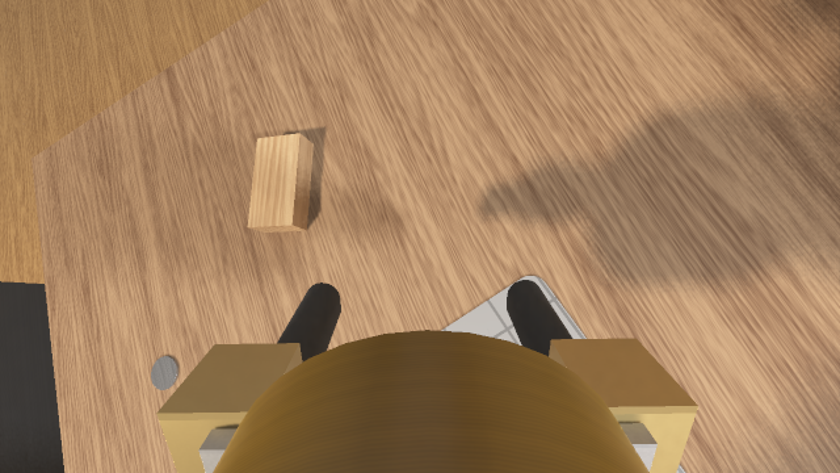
1. Figure out if the end effector must move up or down in its own image frame to point at the coin.
Down
2. For a straight-on approach to the block, what lateral and vertical repositioning does the gripper need first?
Left by 10 centimetres, up by 2 centimetres
3. To line the hand up with pixel (235, 315), how far left or right, and how far up or down?
Left by 14 centimetres, down by 8 centimetres
4. What left-right shift would put the TCP in line with the coin?
Left by 20 centimetres
5. Compared with the jaws, is pixel (740, 200) on the left or the right?
Right
